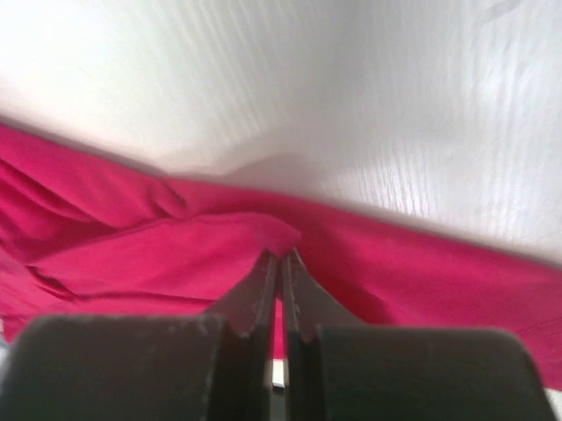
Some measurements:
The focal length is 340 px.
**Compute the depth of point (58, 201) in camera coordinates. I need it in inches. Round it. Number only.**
8

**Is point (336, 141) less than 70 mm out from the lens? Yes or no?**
No

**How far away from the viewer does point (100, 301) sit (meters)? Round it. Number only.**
0.31

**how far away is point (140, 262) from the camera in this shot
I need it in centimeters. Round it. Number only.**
23

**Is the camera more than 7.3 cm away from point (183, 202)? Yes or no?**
Yes

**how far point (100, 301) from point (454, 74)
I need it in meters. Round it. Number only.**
0.33

